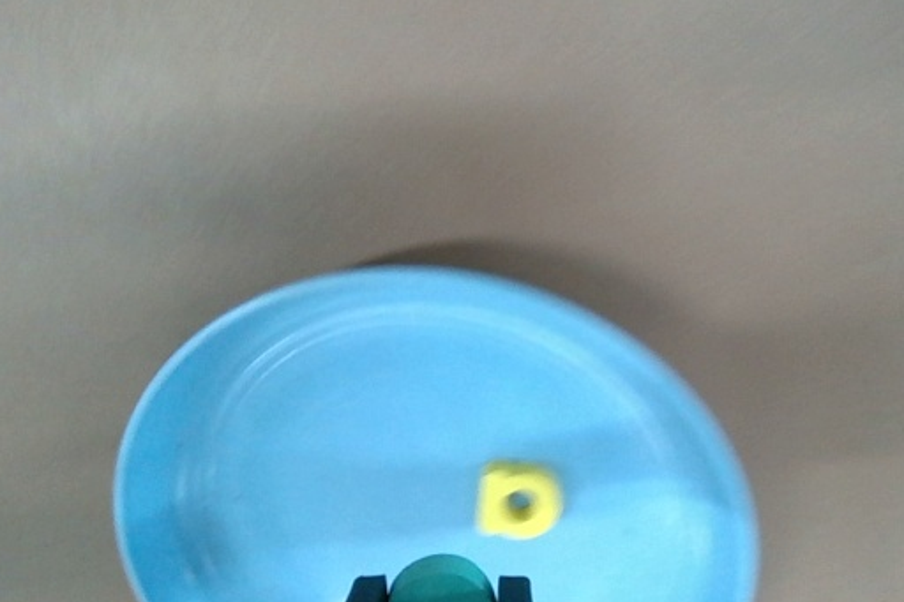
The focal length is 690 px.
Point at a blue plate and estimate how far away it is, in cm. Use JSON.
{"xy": [306, 451], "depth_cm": 22.0}
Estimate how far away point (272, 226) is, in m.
0.196
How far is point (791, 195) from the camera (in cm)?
18.0
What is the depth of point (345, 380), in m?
0.208
